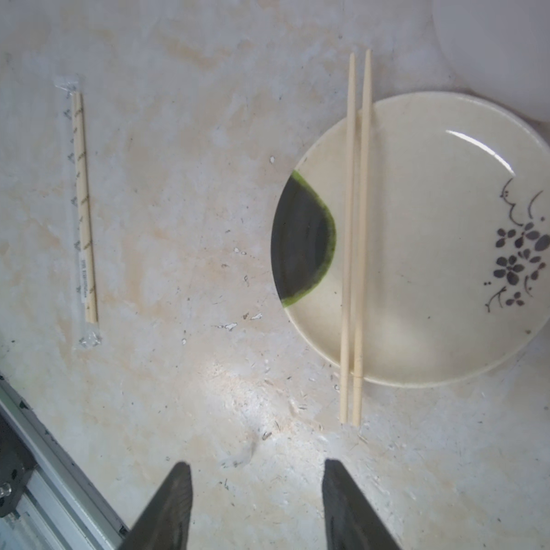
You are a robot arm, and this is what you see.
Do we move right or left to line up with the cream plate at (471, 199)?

Right!

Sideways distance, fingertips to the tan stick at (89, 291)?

15.2 centimetres left or so.

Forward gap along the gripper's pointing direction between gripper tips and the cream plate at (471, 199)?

Roughly 11.1 centimetres.

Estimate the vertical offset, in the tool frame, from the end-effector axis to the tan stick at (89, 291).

The gripper's vertical error to the tan stick at (89, 291), expressed in its own frame, is 3.2 centimetres down.

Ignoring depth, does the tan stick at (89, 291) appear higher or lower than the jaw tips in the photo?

In the photo, the tan stick at (89, 291) appears higher than the jaw tips.

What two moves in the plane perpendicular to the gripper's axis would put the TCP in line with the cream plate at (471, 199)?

It's 11.5 centimetres right and 5.5 centimetres up in the gripper's frame.

